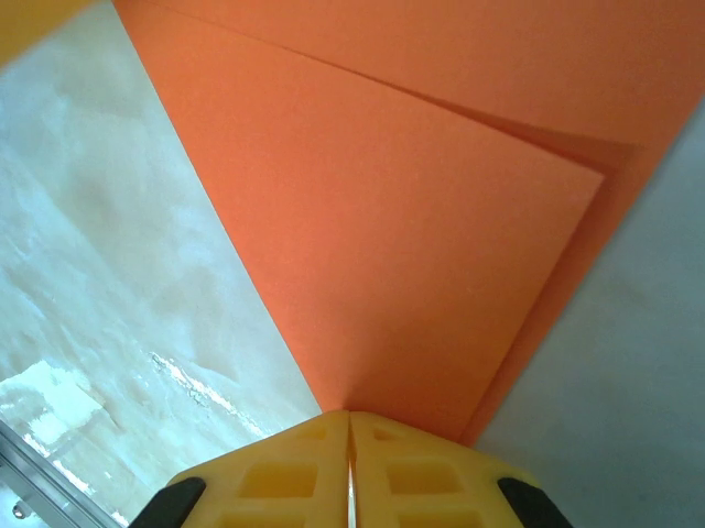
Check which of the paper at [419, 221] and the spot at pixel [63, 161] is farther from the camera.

spot at pixel [63, 161]

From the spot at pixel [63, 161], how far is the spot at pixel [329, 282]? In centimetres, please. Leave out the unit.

8.0

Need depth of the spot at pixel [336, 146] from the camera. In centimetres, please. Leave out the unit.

6.8

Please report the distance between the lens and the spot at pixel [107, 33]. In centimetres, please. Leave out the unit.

8.4

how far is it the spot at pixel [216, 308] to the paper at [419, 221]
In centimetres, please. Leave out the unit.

5.6

